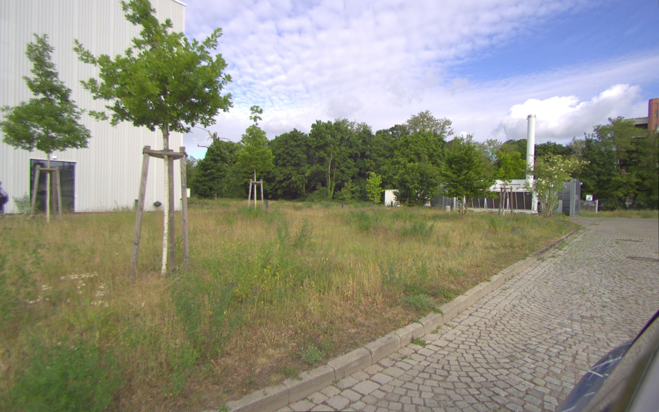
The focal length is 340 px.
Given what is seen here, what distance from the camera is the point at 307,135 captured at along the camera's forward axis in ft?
249

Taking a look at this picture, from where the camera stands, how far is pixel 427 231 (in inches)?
438

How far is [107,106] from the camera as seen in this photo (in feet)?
18.4

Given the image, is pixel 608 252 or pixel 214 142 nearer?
pixel 608 252

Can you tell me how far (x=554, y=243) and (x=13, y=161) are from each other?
81.4 ft

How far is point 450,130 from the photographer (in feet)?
237

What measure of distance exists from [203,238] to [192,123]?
3.60 m

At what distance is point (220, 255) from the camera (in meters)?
7.29

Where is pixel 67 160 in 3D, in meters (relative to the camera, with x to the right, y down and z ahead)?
(-14.69, -2.25, 19.39)

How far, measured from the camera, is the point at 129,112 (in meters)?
5.40

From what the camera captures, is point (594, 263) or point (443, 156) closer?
point (594, 263)

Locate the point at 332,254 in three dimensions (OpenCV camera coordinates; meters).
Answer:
(0.16, 1.08, 7.26)

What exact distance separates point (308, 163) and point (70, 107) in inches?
2397

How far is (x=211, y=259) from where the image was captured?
22.4ft

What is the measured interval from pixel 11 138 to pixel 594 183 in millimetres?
66649

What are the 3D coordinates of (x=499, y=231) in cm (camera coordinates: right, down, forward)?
(655, 106, 1281)

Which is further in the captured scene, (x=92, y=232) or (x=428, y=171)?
(x=428, y=171)

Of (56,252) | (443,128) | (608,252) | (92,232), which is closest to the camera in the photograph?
(56,252)

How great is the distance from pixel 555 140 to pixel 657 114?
3900 cm

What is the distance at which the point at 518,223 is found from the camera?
1520cm

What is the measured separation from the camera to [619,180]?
165 ft

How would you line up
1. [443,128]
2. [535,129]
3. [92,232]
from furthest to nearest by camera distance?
[443,128], [535,129], [92,232]

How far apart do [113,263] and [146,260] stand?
734 millimetres
